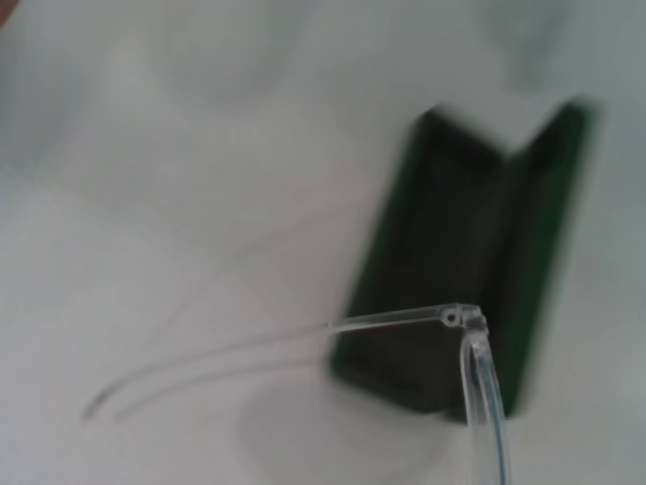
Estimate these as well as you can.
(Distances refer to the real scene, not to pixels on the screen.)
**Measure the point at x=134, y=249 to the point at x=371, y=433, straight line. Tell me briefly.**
I get 6 inches.

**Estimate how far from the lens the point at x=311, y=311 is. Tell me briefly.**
13 inches, roughly.

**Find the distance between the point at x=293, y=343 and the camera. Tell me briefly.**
Around 13 inches.

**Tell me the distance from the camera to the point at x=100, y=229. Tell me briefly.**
Roughly 12 inches.

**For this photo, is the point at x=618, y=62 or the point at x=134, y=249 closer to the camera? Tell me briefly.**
The closer one is the point at x=134, y=249.

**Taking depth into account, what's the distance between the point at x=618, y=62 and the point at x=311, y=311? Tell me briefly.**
It comes to 13 inches.

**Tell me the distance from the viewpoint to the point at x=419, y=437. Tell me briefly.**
13 inches, roughly.

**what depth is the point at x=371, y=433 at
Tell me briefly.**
The point at x=371, y=433 sits about 13 inches away.

